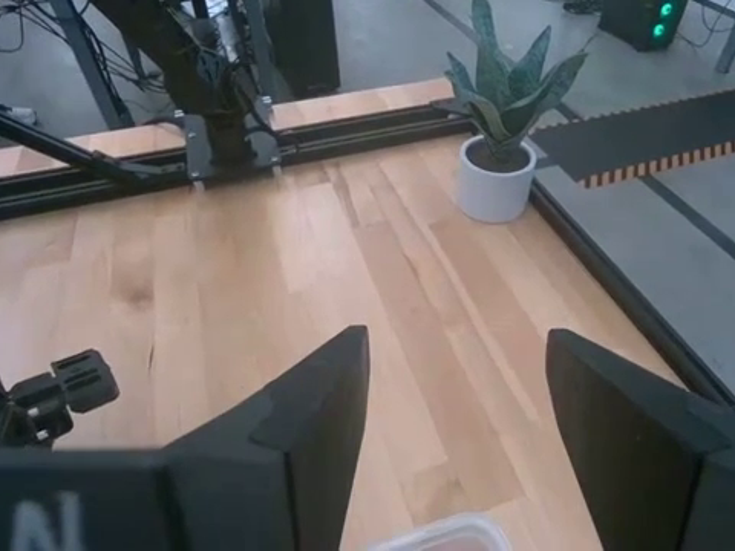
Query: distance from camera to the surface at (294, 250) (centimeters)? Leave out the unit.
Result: 61.8
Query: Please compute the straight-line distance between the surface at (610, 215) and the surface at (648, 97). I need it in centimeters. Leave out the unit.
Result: 118.6
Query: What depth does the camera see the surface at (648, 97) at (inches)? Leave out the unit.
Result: 105.1
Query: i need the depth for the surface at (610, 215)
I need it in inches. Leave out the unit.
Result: 77.8
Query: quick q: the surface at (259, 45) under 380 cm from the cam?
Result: Yep.
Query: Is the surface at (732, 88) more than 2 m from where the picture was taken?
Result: Yep.
